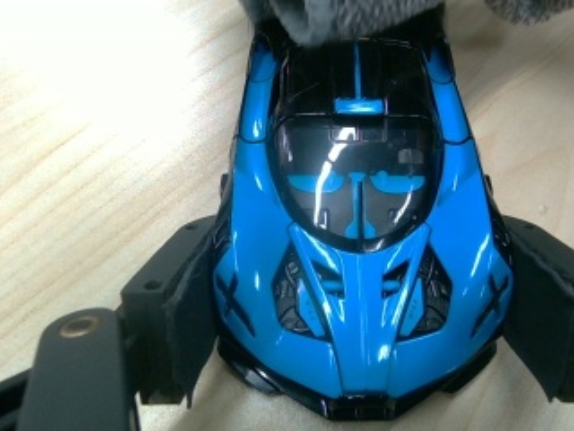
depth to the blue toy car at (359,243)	7.8 centimetres
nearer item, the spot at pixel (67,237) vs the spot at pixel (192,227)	the spot at pixel (192,227)
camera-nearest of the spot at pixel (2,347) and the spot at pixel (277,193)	the spot at pixel (277,193)
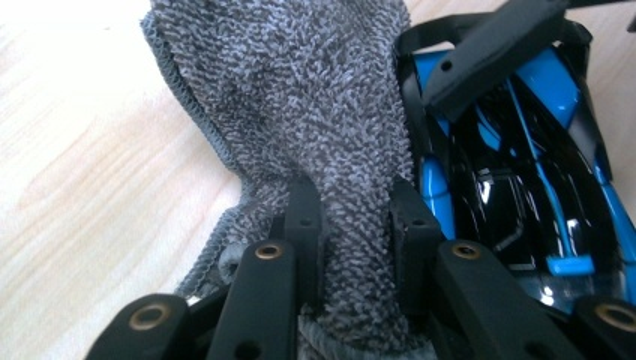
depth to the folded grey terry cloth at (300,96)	8.4 centimetres
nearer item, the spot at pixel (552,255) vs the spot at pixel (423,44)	the spot at pixel (552,255)
